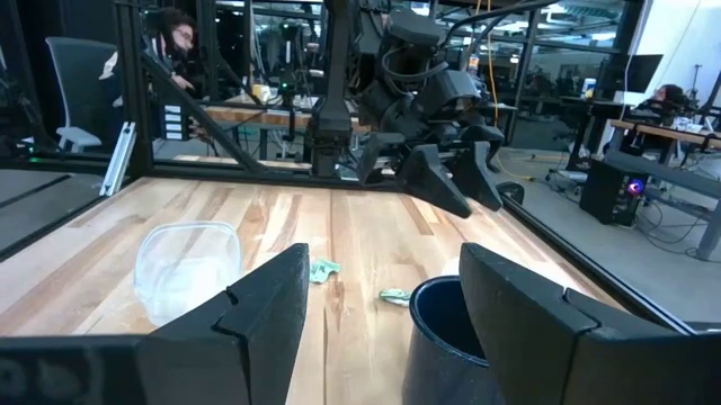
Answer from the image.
Q: Compute the depth of the spot at pixel (504,30) in camera coordinates.
A: 383 centimeters
Q: Looking at this photo, what's the depth of the spot at pixel (683,131)?
A: 276 centimeters
Q: What is the direct line distance between the spot at pixel (543,177) and the spot at pixel (36,120)?
A: 429 centimeters
Q: Checking: how far is the spot at pixel (119,279) from my camera right now?
A: 39 centimeters
Q: Along the viewing direction, how far away is the spot at pixel (543,177)?
A: 405 centimeters
